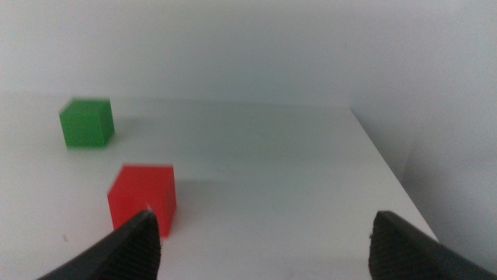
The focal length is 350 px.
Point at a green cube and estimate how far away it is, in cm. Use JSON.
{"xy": [87, 121], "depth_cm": 46.7}
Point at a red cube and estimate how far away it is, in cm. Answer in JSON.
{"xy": [142, 190], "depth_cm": 31.7}
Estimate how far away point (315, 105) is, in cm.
65.9
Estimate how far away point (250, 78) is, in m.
0.631
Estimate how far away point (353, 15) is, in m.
0.586
